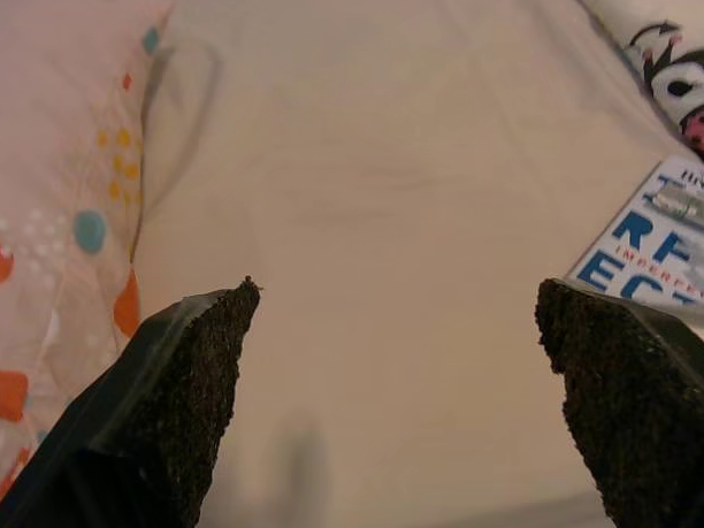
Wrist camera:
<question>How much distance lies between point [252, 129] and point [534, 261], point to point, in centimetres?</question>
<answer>About 31.2 centimetres</answer>
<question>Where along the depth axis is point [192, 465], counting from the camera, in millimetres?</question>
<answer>About 74 millimetres</answer>
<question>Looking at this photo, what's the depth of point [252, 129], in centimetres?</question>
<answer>About 49.3 centimetres</answer>
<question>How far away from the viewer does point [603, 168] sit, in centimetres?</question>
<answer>About 45.9 centimetres</answer>
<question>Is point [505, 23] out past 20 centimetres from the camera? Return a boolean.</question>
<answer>True</answer>
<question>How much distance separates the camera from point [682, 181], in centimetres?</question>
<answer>About 44.0 centimetres</answer>
